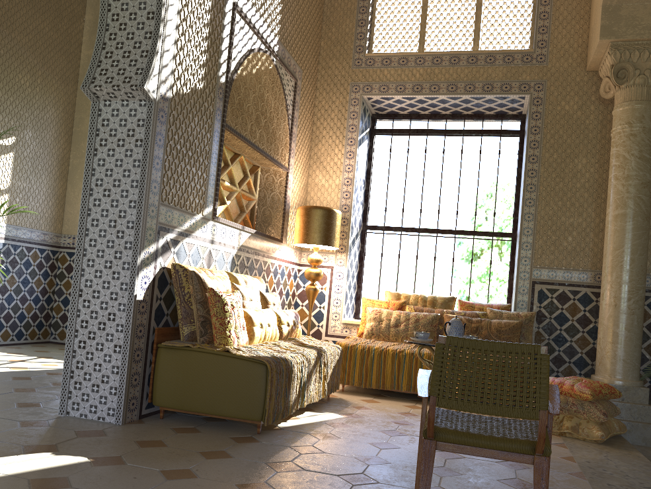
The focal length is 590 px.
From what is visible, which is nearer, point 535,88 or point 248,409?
point 248,409

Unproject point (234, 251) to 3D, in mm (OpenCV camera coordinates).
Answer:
(-1191, 98, 7709)

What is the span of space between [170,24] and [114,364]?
11.1ft

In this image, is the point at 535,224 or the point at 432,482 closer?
the point at 432,482

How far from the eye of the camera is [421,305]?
9.45 metres

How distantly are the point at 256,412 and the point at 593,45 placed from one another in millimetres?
7433

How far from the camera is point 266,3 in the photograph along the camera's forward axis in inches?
326

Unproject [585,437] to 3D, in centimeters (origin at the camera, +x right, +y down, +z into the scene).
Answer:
(297, 220, 657)

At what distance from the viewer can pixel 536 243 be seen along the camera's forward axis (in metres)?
9.39

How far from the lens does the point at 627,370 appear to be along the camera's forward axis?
8.00 m

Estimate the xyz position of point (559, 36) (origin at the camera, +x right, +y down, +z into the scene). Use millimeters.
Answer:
(3797, -3360, 9674)

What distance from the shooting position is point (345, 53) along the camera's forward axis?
1062cm

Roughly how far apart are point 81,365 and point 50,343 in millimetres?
6698

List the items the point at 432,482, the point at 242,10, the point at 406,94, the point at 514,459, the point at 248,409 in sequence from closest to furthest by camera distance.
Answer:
the point at 514,459, the point at 432,482, the point at 248,409, the point at 242,10, the point at 406,94

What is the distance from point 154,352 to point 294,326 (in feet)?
7.59

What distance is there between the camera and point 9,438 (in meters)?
4.70

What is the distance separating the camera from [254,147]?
8085 mm

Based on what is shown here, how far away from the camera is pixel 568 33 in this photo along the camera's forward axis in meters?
9.64

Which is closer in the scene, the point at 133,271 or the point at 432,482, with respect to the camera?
the point at 432,482

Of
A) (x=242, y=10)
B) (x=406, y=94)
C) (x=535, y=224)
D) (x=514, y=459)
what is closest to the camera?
(x=514, y=459)

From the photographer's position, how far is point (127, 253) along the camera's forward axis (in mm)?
5600

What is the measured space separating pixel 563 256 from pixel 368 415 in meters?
4.40

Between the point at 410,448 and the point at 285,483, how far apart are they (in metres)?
1.76
